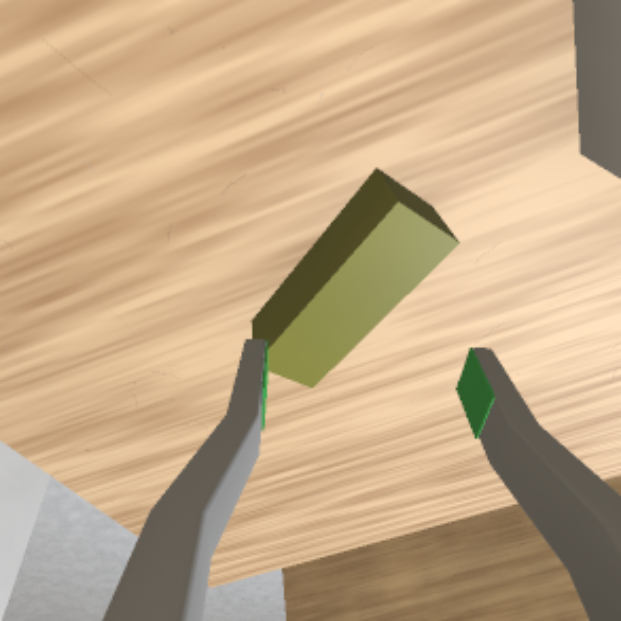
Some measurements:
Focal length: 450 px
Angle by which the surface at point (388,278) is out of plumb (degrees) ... 90
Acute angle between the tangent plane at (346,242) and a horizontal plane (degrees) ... 89
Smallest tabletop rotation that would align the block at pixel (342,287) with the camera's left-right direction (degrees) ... 53
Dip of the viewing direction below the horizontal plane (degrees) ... 48
